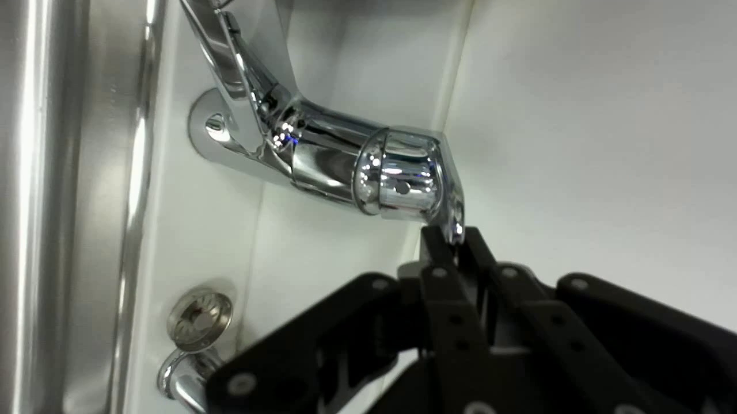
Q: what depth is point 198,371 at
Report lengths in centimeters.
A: Approximately 34.3 centimeters.
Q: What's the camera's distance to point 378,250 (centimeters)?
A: It's 32.1 centimeters away.
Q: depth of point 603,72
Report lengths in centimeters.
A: I'd say 23.8 centimeters.
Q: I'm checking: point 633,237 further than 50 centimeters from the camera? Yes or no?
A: no
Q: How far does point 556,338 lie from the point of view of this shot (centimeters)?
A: Depth: 9.1 centimeters.
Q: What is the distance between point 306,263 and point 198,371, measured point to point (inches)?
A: I get 4.8 inches.
